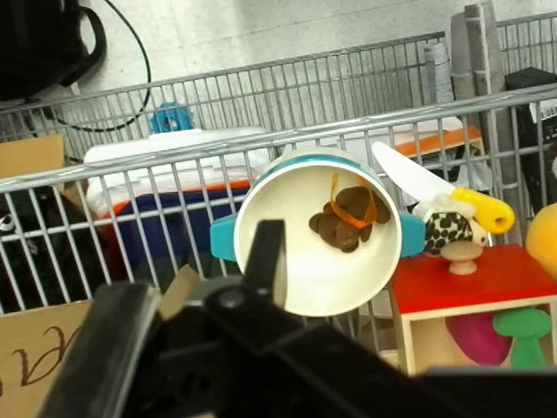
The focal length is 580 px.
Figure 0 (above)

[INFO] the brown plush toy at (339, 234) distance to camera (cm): 46
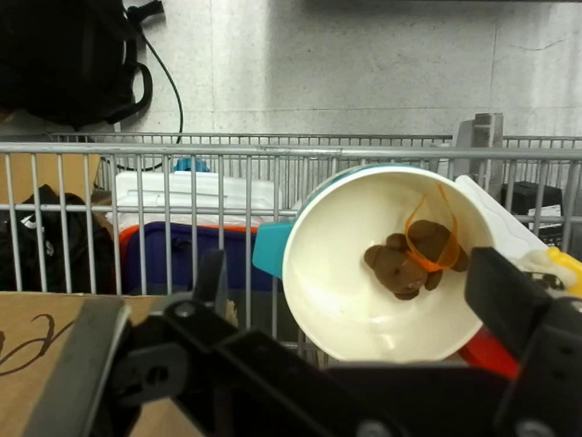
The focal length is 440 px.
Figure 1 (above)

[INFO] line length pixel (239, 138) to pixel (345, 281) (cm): 65
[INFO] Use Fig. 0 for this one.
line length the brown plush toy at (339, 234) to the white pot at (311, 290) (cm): 5
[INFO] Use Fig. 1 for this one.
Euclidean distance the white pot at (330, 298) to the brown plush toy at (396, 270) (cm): 5
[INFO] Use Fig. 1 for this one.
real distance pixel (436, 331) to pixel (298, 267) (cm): 9
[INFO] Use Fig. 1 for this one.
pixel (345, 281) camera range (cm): 30
